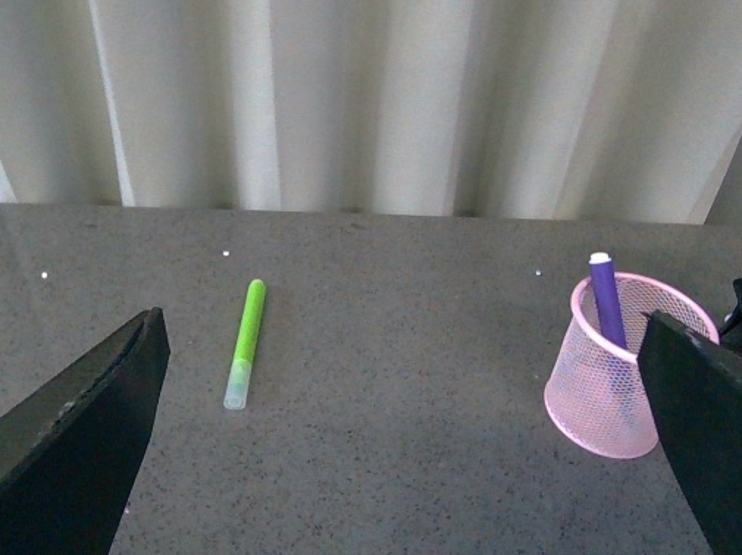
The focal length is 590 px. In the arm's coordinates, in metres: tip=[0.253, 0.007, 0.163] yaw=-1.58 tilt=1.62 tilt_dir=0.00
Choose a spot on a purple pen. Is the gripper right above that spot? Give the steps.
Purple pen: pixel (601, 265)
Spot straight below the gripper: below the image
Gap right in the image ≈ 0.169 m
Gap up in the image ≈ 0.255 m
Image right, in the arm's axes = (cos(yaw), sin(yaw)) = (cos(-1.58), sin(-1.58)) = (-0.009, -1.000)
Image up, in the arm's axes = (-sin(yaw), cos(yaw)) = (1.000, -0.009)
Move = gap right * image right + gap up * image up = 0.169 * (-0.009, -1.000) + 0.255 * (1.000, -0.009) = (0.253, -0.171) m
Goal = tip + move = (0.253, 0.007) + (0.253, -0.171) = (0.506, -0.164) m
Length of the move = sqrt(0.253^2 + (-0.171)^2) = 0.305 m
Lined up (within 0.02 m)? 0.305 >= 0.02, so no
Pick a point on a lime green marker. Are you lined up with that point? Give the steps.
Lime green marker: pixel (235, 394)
Spot straight below the gripper: below the image
Gap right in the image ≈ -0.081 m
Gap up in the image ≈ 0.235 m
Image right, in the arm's axes = (cos(yaw), sin(yaw)) = (cos(-1.58), sin(-1.58)) = (-0.009, -1.000)
Image up, in the arm's axes = (-sin(yaw), cos(yaw)) = (1.000, -0.009)
Move = gap right * image right + gap up * image up = -0.081 * (-0.009, -1.000) + 0.235 * (1.000, -0.009) = (0.236, 0.079) m
Goal = tip + move = (0.253, 0.007) + (0.236, 0.079) = (0.489, 0.086) m
Length of the move = sqrt(0.236^2 + 0.079^2) = 0.249 m
Lined up (within 0.02 m)? 0.249 >= 0.02, so no
